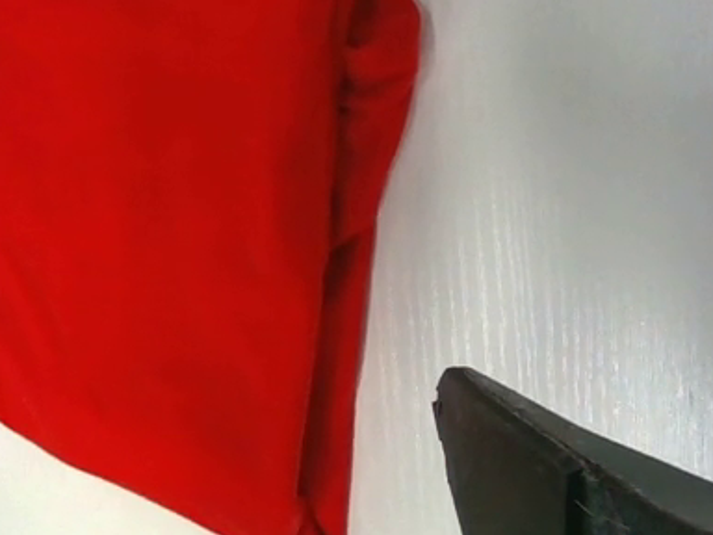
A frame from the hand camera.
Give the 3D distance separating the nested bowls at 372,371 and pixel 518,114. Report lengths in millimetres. I don't see any nested bowls in this image.
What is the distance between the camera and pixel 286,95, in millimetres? 256 millimetres.
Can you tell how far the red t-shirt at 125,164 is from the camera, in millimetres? 295 millimetres.
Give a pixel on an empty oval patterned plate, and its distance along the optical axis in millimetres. I don't see the empty oval patterned plate anywhere in the frame.
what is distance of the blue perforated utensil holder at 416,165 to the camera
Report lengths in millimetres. I'd need a view that shows the blue perforated utensil holder, and this one doesn't.
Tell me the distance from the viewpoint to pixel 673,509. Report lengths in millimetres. 85 millimetres.
